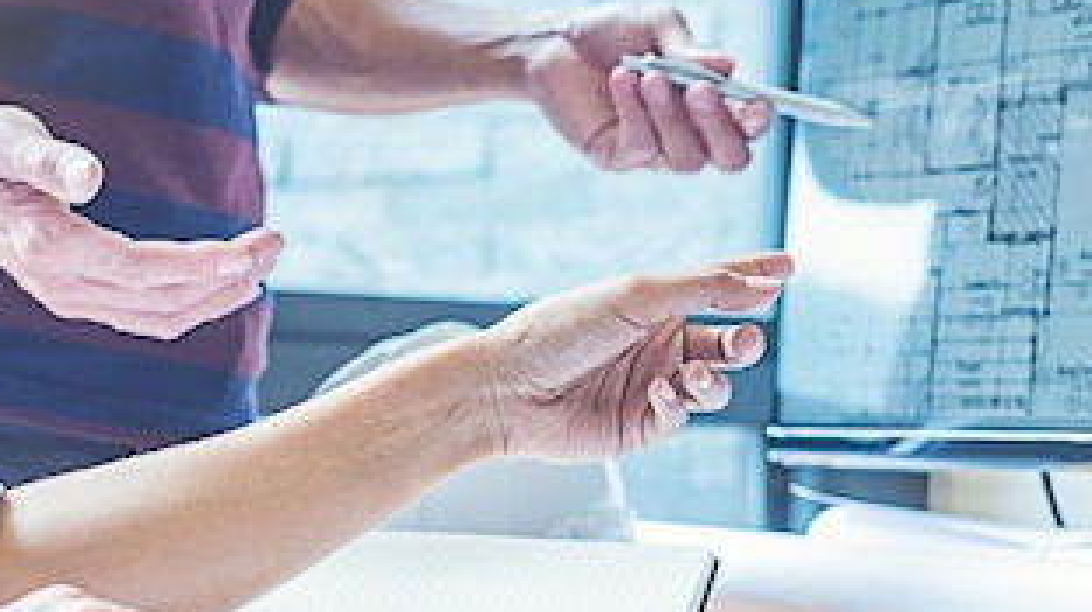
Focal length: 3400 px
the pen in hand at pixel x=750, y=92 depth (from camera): 1.837m
